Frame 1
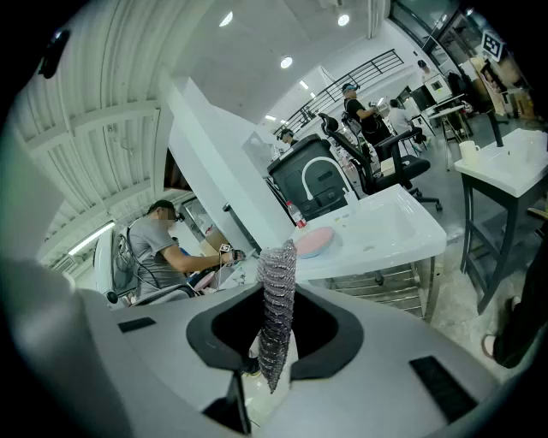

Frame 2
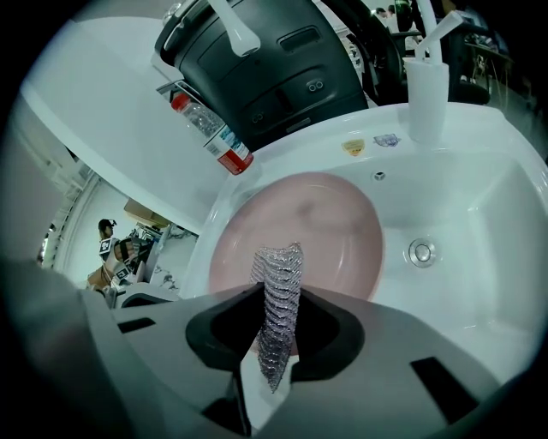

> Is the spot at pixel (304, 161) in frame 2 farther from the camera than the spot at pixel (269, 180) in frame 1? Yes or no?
No
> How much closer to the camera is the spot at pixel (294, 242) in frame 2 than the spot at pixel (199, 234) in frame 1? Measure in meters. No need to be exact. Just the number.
2.1
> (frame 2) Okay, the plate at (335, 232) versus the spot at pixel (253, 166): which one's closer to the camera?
plate at (335, 232)
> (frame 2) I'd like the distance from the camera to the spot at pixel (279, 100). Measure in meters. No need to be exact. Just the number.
0.4
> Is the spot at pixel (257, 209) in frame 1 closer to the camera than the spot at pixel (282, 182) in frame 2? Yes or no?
No
